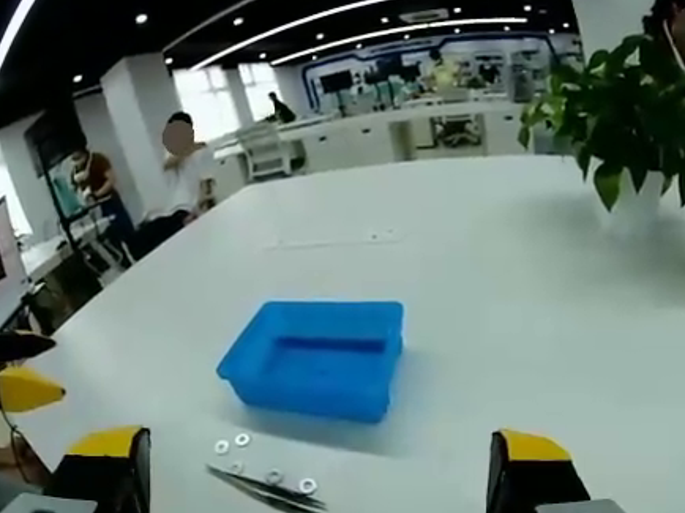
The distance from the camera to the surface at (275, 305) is 390 mm.
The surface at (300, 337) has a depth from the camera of 394 mm.
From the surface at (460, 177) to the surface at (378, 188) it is 226 mm.
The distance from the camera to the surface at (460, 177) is 840 mm.
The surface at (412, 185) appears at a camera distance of 853 mm.
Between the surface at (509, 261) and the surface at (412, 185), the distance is 443 mm.
